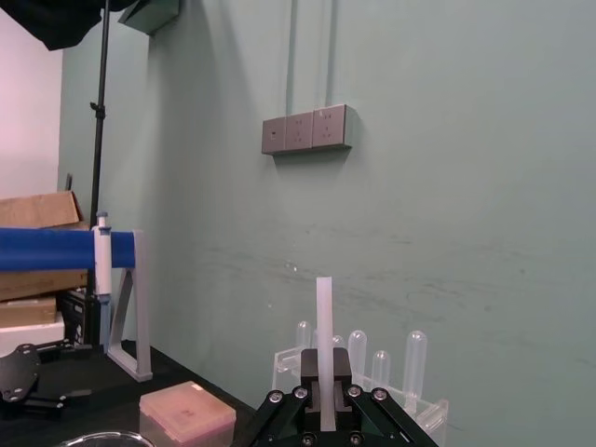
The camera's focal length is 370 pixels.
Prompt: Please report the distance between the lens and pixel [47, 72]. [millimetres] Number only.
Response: 2369

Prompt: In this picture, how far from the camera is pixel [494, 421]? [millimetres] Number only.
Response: 607

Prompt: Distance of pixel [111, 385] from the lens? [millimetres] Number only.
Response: 653

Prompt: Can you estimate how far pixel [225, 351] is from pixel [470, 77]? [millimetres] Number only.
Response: 961

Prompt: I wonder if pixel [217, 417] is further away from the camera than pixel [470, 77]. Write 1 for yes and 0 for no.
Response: 0

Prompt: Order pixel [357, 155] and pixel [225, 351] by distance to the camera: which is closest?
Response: pixel [357, 155]

